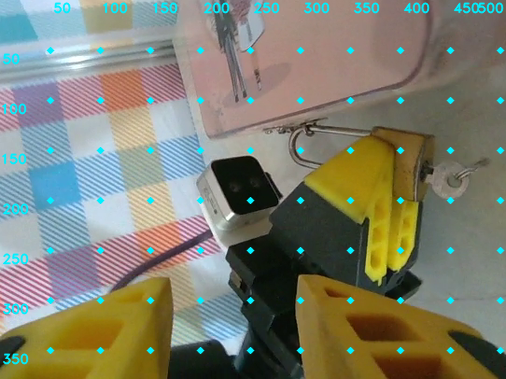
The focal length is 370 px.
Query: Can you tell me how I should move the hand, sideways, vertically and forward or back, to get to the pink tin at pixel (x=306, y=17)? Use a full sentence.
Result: The move that takes the tool tip to the pink tin at pixel (x=306, y=17), in its own frame, is 1.1 inches right, 2.3 inches up and 3.1 inches forward.
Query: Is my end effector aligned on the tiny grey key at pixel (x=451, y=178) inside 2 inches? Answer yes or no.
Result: no
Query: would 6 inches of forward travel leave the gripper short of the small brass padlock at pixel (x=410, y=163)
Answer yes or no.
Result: no
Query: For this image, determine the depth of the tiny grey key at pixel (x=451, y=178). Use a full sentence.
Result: From where the picture was taken, the tiny grey key at pixel (x=451, y=178) is about 6.5 inches away.
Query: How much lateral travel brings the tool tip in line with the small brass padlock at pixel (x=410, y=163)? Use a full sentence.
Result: The arm's lateral step to align the jaws with the small brass padlock at pixel (x=410, y=163) is 3.0 inches right.
